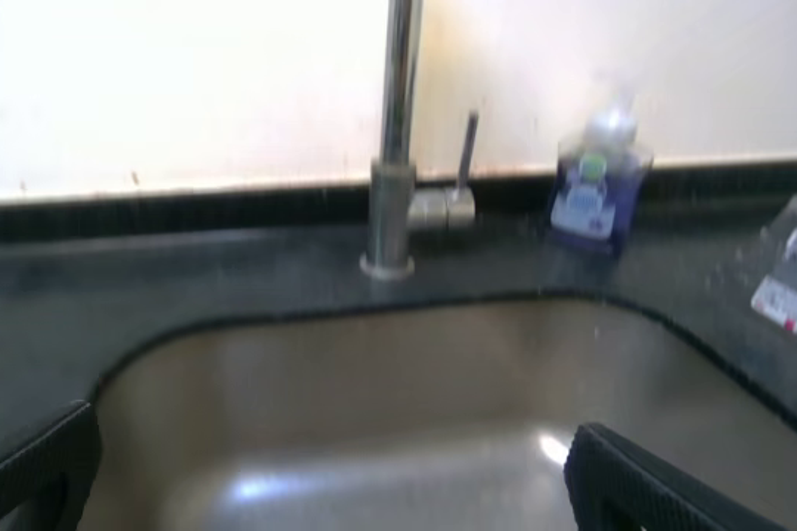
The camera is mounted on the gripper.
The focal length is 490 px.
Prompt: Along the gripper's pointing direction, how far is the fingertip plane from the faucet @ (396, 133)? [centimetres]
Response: Something like 30.2 centimetres.

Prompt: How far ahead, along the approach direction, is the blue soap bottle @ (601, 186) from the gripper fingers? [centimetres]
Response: It's 34.9 centimetres.

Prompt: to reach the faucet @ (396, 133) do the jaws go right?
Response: yes

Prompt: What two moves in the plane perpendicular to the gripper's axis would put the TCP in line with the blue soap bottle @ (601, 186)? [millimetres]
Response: Shift 236 millimetres to the right and 65 millimetres down.

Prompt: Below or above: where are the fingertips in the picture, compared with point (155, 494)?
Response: The fingertips appear above point (155, 494) in the picture.

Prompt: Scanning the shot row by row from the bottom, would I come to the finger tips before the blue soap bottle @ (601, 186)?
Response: Yes.

